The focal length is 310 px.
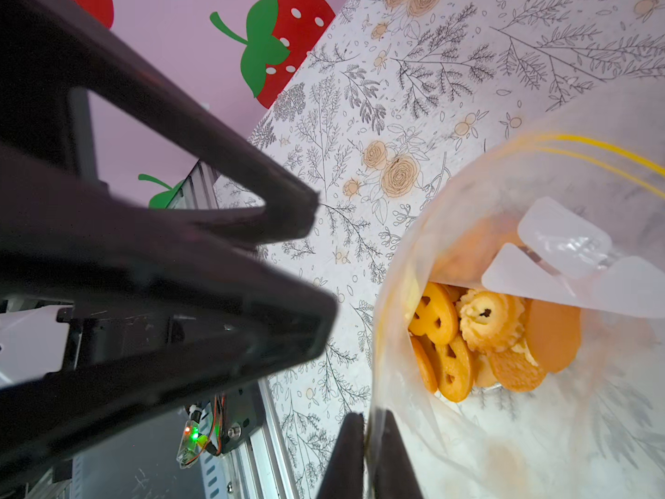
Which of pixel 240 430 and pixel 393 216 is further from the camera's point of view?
pixel 240 430

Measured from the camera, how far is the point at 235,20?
0.437 metres

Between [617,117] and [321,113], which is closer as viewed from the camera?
[617,117]

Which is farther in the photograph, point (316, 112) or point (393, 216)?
point (316, 112)

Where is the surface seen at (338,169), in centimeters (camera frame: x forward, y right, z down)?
(34.2, 0.9, -8.1)

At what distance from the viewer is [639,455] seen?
0.478ft

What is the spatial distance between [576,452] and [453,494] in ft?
0.275

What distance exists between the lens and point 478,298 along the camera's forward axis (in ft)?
0.561

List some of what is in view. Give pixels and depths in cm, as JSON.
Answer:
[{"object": "cookies", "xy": [480, 338], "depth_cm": 16.7}]

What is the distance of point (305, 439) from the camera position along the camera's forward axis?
0.958ft

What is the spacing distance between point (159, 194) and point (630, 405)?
65.7cm

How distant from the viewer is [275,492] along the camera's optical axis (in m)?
0.300

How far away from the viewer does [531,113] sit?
22.0 centimetres

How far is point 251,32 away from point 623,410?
21.49 inches

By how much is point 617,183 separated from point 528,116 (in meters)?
0.078

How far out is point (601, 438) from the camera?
157 millimetres

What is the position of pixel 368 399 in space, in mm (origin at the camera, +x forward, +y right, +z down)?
(258, 32, 118)

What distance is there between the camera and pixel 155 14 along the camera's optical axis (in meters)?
0.407
